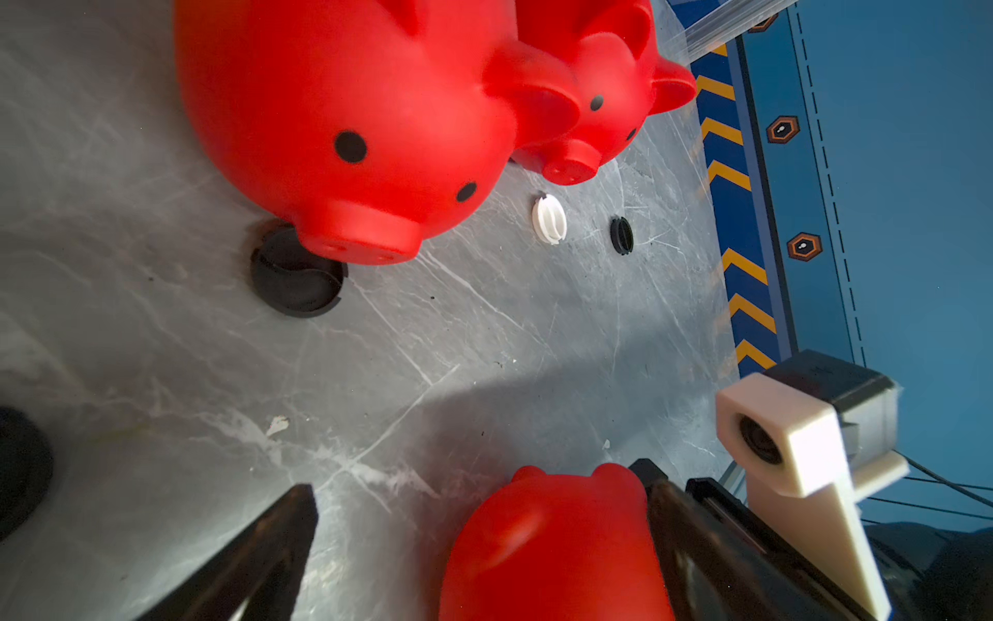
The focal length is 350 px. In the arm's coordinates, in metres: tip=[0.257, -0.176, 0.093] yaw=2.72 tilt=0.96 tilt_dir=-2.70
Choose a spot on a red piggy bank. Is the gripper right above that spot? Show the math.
Red piggy bank: at (363, 111)
Spot straight below the gripper: (359, 457)
Error right in the picture ≈ -0.044 m
Error up in the picture ≈ 0.086 m
Picture right, in the arm's axes = (cos(yaw), sin(yaw)) = (cos(2.72), sin(2.72)) = (-0.912, 0.409)
Picture up, in the arm's axes = (-sin(yaw), cos(yaw)) = (-0.409, -0.912)
Move = error right × picture right + error up × picture up = -0.044 × (-0.912, 0.409) + 0.086 × (-0.409, -0.912) = (0.005, -0.096) m
Goal = tip + move = (0.257, -0.176) + (0.005, -0.096) = (0.262, -0.272) m
Length of the move = √(0.005² + (-0.096)²) = 0.096 m
Lined up (within 0.02 m)? 0.096 ≥ 0.02, so no
